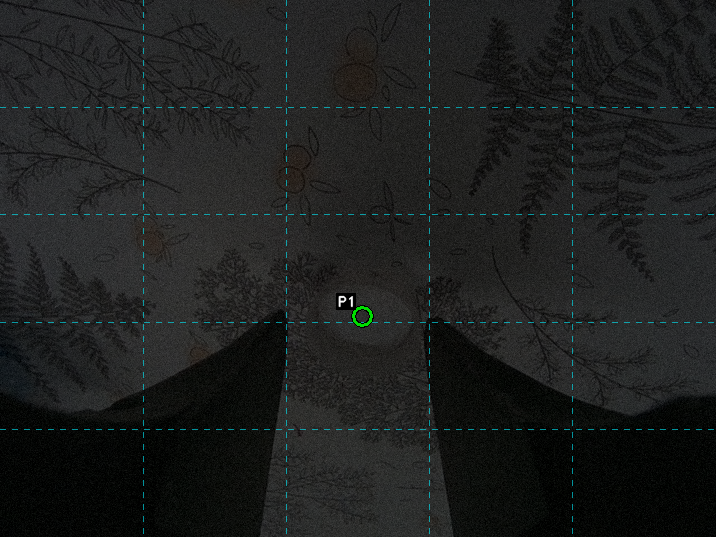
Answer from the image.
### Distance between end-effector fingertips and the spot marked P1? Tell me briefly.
2cm, roughly.

